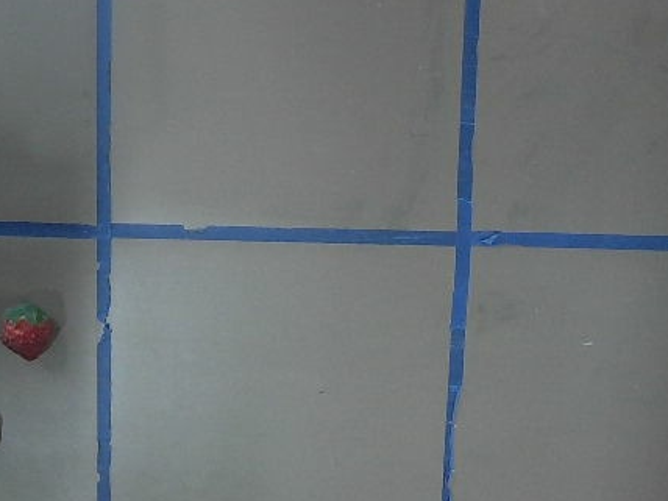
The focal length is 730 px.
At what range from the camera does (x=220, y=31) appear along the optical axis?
478 mm

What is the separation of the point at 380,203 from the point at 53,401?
26.3cm

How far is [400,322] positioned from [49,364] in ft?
0.798

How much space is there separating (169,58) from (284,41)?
7.6 cm

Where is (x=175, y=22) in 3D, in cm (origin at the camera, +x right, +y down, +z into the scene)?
(-10.3, -14.8, 47.8)

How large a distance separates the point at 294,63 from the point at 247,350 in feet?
0.636

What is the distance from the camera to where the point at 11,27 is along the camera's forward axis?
0.478 m

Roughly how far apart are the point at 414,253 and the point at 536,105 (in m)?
0.125

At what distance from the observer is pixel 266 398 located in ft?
1.625

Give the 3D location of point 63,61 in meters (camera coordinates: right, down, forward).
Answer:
(-0.178, -0.124, 0.479)

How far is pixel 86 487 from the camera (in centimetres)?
50.0

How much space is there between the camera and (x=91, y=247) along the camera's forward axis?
0.488 metres

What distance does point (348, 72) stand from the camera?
18.90 inches

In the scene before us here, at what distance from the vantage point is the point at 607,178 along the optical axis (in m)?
0.485

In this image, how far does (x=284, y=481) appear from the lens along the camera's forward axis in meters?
0.500

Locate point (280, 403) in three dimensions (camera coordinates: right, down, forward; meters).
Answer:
(-0.037, 0.106, 0.496)

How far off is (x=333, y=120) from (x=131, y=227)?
0.152 meters

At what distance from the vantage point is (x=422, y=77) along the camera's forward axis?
0.480 m
